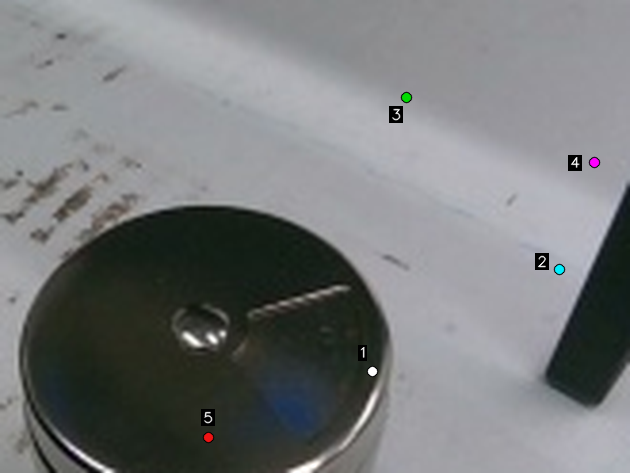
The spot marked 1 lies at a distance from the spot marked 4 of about 0.172m.
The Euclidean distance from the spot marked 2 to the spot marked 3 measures 0.076m.
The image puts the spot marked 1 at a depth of 0.086m.
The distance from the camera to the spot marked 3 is 0.259m.
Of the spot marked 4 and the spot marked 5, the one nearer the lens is the spot marked 5.
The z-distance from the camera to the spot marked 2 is 0.210m.
